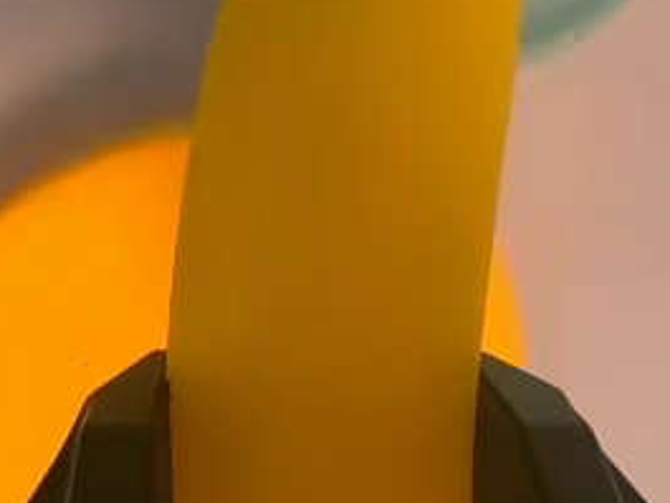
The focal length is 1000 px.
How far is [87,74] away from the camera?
0.618ft

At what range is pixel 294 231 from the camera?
0.11 m

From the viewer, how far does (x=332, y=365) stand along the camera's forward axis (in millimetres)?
108

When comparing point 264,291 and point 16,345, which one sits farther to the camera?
point 16,345

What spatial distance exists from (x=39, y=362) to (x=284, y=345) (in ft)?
0.33

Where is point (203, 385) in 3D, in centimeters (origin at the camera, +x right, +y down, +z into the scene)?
(-1.5, 1.5, 11.3)

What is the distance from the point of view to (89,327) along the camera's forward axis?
0.20 metres

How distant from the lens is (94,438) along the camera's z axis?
101 millimetres

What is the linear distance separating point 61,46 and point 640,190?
17.3cm

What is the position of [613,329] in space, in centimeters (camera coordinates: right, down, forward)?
(8.1, 2.4, 30.3)

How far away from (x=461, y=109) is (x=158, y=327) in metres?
0.12

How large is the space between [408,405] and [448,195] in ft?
0.08

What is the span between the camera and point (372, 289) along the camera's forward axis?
0.11 metres

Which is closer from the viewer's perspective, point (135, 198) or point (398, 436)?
point (398, 436)

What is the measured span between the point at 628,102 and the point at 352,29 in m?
0.18

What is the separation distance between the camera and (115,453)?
0.10 meters

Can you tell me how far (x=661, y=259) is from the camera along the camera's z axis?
0.31 m

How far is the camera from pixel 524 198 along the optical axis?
26.0 centimetres

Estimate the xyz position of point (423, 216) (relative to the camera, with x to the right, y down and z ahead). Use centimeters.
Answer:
(0.9, -0.4, 10.8)

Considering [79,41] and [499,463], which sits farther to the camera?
[79,41]
